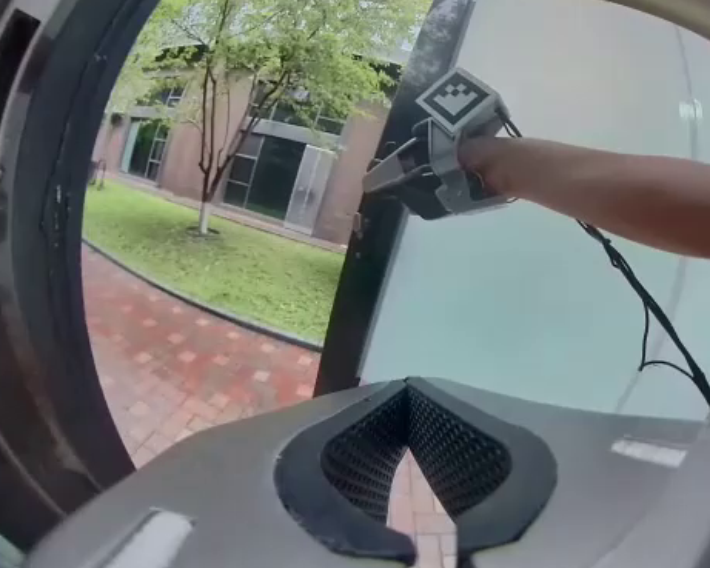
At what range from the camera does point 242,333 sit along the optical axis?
1750 millimetres

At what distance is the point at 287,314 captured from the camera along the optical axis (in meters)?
2.16

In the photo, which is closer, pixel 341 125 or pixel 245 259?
pixel 245 259

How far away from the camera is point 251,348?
1.62 m

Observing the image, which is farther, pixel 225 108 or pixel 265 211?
pixel 265 211

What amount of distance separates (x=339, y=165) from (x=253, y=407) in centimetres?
632.5

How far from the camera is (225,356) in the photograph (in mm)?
1459

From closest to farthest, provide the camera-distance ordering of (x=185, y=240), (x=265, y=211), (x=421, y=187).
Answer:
(x=421, y=187) < (x=185, y=240) < (x=265, y=211)

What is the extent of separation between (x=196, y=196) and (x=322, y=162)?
11.218 ft

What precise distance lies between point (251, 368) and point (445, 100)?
5.325ft

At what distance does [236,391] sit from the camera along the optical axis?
3.998 ft

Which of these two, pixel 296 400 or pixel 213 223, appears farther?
pixel 213 223

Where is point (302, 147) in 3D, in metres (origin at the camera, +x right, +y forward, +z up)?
(-1.632, 6.035, 3.878)

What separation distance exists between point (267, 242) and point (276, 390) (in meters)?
3.69

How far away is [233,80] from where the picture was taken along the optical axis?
3.05m

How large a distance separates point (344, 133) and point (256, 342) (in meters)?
6.22

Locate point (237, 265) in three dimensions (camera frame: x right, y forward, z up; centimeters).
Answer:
(-152.3, 294.1, 21.2)

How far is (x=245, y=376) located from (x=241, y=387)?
0.10 m

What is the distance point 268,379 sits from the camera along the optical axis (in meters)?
1.39

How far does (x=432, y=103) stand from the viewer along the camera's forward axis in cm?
18.4

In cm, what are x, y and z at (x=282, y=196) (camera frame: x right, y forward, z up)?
(-219.0, 652.3, 252.1)

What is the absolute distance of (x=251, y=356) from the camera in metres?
1.54

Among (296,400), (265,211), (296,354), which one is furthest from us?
(265,211)
